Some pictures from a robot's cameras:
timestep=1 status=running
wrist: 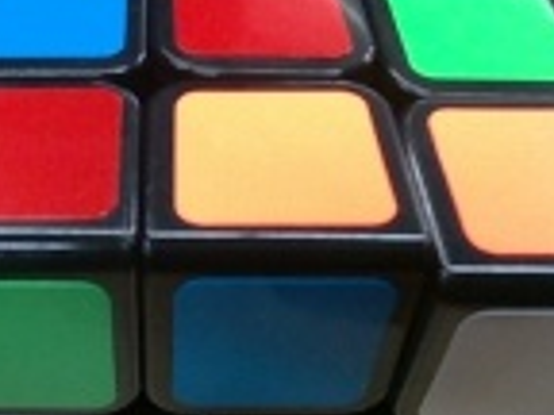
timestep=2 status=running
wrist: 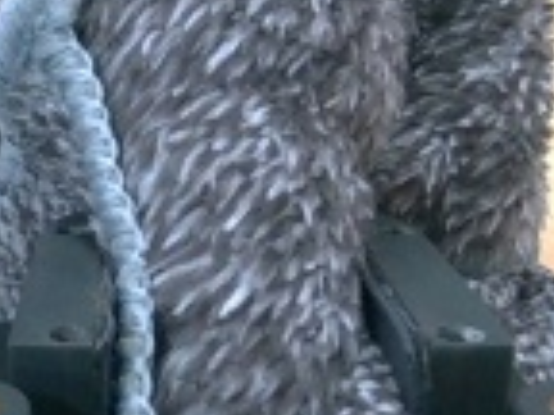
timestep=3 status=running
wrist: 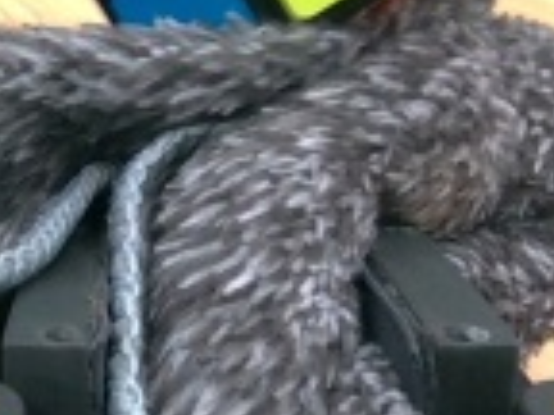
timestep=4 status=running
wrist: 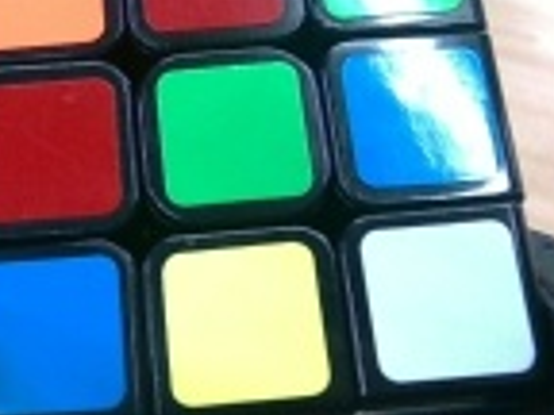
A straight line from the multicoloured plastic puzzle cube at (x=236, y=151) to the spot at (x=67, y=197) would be 0.7in long.
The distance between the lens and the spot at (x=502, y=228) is 3.4in.
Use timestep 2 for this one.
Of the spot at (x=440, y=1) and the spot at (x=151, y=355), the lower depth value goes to the spot at (x=151, y=355).
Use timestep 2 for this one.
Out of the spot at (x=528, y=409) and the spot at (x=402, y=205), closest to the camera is the spot at (x=528, y=409).
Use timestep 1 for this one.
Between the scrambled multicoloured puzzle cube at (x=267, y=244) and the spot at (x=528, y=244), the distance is 0.8in.
